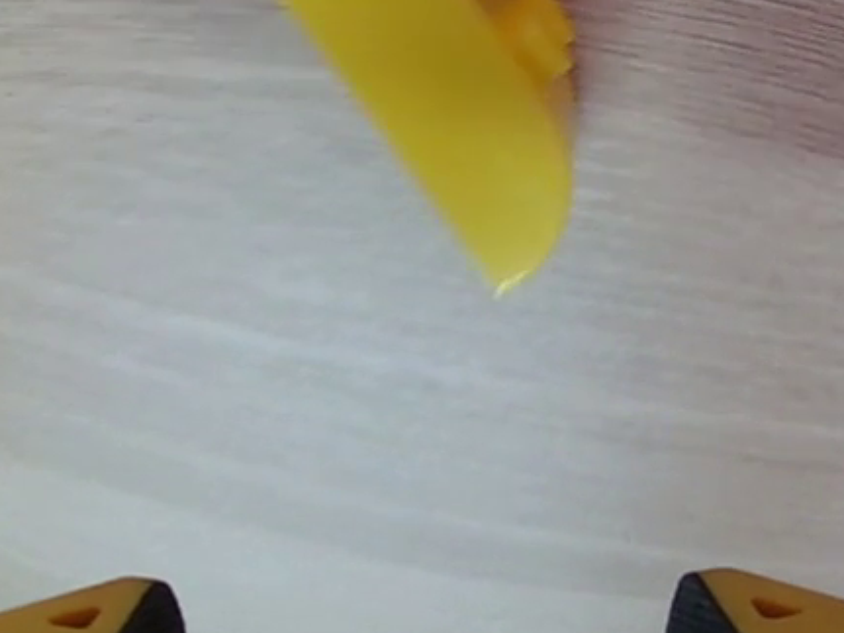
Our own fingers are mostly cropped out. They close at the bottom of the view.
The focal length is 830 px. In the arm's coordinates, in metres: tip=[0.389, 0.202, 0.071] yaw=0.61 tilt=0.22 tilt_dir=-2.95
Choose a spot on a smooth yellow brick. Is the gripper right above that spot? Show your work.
Smooth yellow brick: pixel (427, 65)
Going straight down, the gripper lands at: (497, 356)
Gap right in the image ~ -0.006 m
Gap up in the image ~ 0.059 m
Image right, in the arm's axes = (cos(yaw), sin(yaw)) = (cos(0.61), sin(0.61)) = (0.820, 0.573)
Image up, in the arm's axes = (-sin(yaw), cos(yaw)) = (-0.573, 0.820)
Move = gap right * image right + gap up * image up = -0.006 * (0.820, 0.573) + 0.059 * (-0.573, 0.820) = (-0.039, 0.045) m
Goal = tip + move = (0.389, 0.202) + (-0.039, 0.045) = (0.350, 0.247) m
Distance to move = sqrt((-0.039)**2 + 0.045**2) = 0.060 m
Lined up (within 0.02 m)? 0.060 >= 0.02, so no
